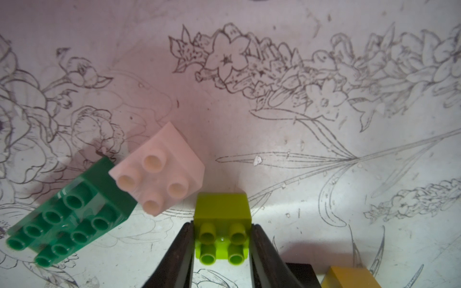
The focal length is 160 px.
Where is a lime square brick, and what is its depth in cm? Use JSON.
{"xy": [221, 209], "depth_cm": 9.1}
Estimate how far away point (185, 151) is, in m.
0.084
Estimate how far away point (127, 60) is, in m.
0.076
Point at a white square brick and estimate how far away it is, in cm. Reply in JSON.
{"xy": [159, 175], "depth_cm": 7.6}
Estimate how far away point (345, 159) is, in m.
0.096
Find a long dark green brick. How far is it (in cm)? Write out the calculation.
Pixel: (70, 219)
Edge pixels: (54, 195), (89, 243)
Span in the image = √((89 - 54)² + (243 - 195)²) = 59 px
Real span ≈ 2.9 cm
Depth = focal length · real span / span in the image = 160 · 2.9 / 59 = 7.9 cm
